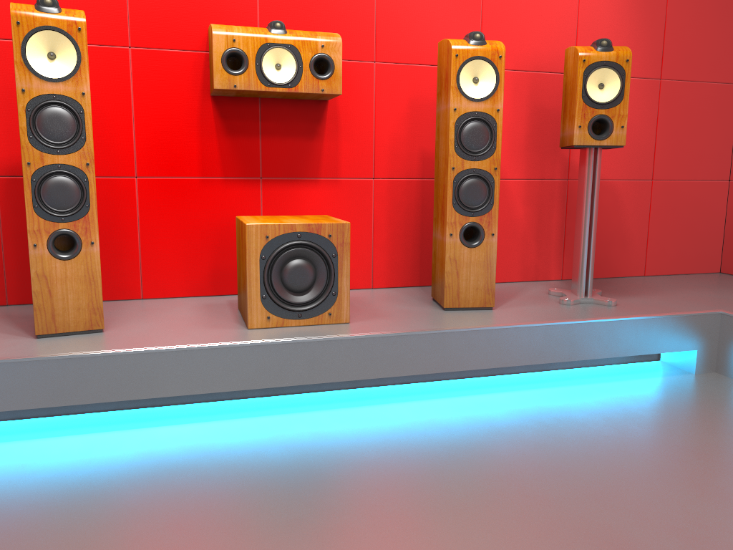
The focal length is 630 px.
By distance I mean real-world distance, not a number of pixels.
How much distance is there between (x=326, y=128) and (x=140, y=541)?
1.86 m

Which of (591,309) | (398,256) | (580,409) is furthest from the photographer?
(398,256)

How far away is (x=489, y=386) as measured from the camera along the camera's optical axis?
2359 mm

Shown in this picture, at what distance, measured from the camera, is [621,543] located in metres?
1.37

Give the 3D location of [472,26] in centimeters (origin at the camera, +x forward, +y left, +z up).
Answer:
(285, -47, 112)

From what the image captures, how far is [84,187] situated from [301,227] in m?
0.70

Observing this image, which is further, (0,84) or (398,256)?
(398,256)

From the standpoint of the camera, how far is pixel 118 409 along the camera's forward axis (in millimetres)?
2095

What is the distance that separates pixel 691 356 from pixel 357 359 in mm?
1401

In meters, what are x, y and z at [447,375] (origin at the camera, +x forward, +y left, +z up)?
(2.43, -0.31, -0.39)

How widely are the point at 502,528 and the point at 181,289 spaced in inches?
68.0

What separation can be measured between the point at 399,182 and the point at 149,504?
1.79m

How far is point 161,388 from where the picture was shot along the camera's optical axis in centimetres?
193

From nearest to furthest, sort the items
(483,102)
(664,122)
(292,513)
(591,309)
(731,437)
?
(292,513), (731,437), (483,102), (591,309), (664,122)

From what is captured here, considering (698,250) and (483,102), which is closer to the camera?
(483,102)

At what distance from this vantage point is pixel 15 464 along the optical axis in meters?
1.71

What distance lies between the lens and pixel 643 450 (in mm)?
1832

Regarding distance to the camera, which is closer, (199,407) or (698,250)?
(199,407)

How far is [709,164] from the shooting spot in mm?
3349

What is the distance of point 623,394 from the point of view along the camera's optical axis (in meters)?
2.28

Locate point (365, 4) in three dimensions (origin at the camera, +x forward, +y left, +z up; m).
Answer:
(2.70, 0.00, 1.15)

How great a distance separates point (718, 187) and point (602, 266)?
0.80m

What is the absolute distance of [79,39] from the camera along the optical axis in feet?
6.37
